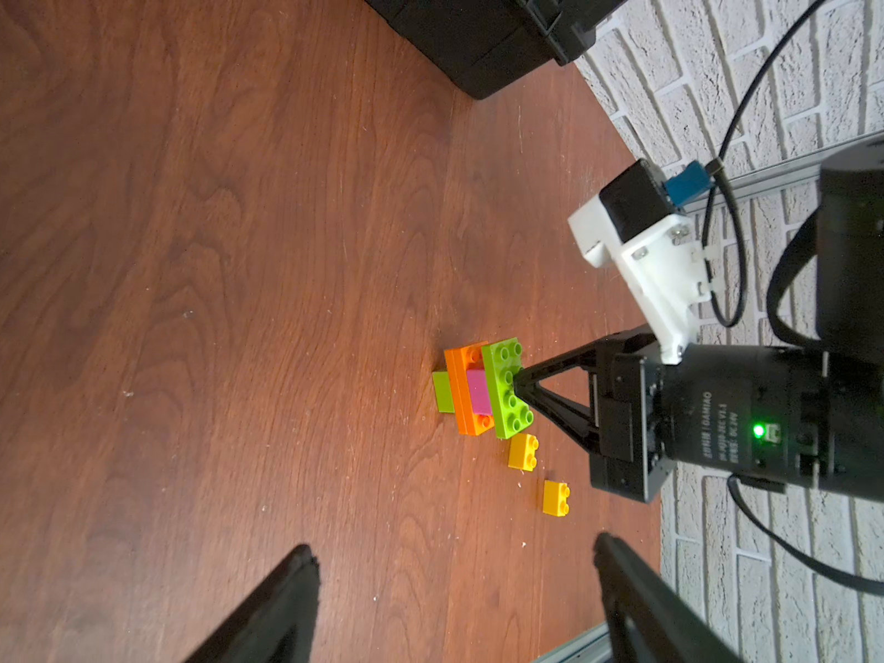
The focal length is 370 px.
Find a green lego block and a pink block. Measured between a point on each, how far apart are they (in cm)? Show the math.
Green lego block: pixel (501, 355), depth ≈ 27.4 cm
Pink block: pixel (475, 376), depth ≈ 28.0 cm
Gap in the image plane ≈ 2.4 cm
Depth gap = 28.0 − 27.4 = 0.6 cm
Distance = √(gap in the image plane² + depth gap²) = √(2.4² + 0.6²) = 2.5 cm
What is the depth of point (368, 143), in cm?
28.2
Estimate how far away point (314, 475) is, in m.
0.23
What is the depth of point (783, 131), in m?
0.62
